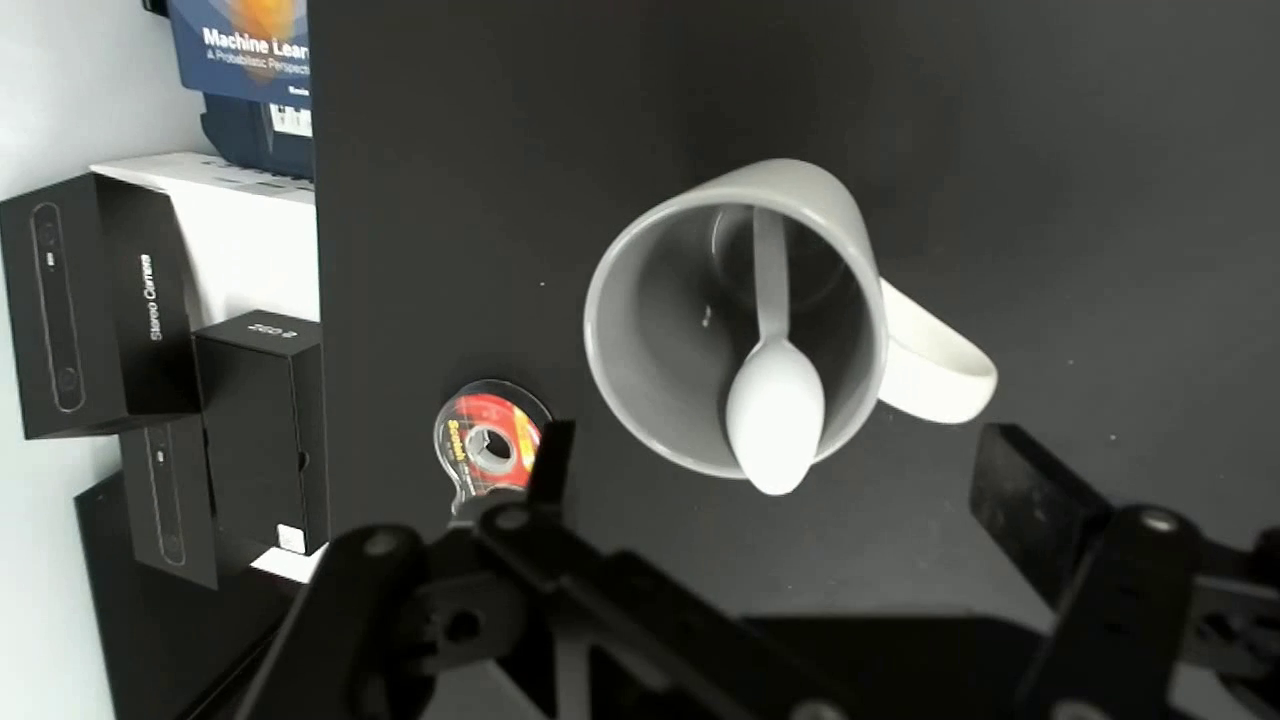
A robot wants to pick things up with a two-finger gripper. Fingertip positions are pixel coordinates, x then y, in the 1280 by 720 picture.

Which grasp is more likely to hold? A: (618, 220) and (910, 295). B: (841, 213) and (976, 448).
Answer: A

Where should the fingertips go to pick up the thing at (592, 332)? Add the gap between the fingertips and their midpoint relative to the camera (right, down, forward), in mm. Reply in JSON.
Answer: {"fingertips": [[618, 225], [909, 292]], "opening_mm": 90, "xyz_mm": [35, -32, 222]}

